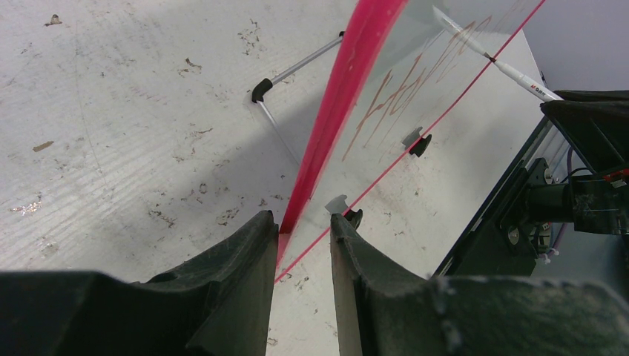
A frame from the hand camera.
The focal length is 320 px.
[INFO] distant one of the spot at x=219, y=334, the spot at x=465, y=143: the spot at x=465, y=143
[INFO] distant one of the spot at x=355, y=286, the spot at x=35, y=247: the spot at x=35, y=247
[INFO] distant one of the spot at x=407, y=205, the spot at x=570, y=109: the spot at x=407, y=205
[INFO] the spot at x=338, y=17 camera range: 367 mm
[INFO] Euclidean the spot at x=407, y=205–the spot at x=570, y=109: 186 mm
